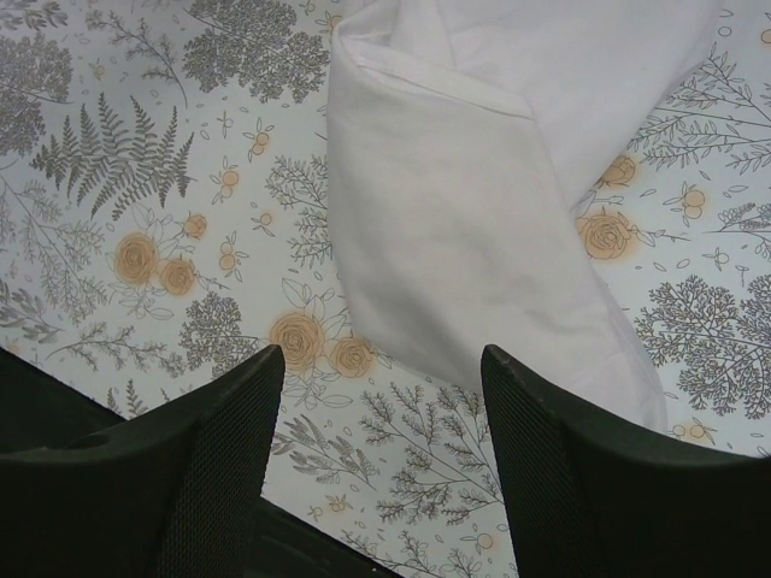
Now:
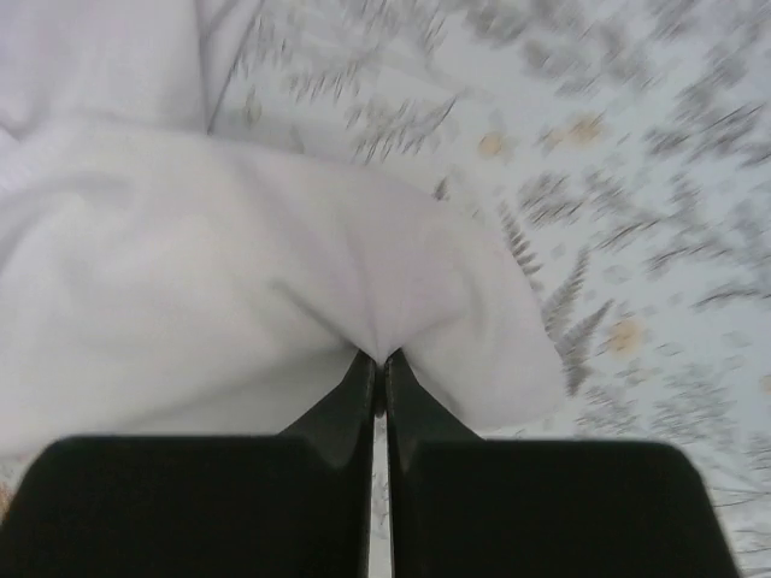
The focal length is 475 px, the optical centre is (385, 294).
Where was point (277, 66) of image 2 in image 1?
out of view
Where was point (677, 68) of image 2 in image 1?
out of view
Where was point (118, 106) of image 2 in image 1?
out of view
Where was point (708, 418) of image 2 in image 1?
[717, 82]
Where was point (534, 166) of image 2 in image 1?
out of view
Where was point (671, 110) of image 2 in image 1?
out of view
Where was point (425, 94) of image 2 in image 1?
out of view
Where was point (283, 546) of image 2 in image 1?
on the gripper
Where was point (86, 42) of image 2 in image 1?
out of view
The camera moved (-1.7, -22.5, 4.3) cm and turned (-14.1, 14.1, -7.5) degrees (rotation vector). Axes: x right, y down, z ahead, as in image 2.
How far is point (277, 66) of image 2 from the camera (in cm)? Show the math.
Match in image 1: out of view, so can't triangulate
Depth ~ 20.3 cm
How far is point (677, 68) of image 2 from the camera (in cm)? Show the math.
Match in image 1: out of view, so can't triangulate
Depth ~ 20.0 cm
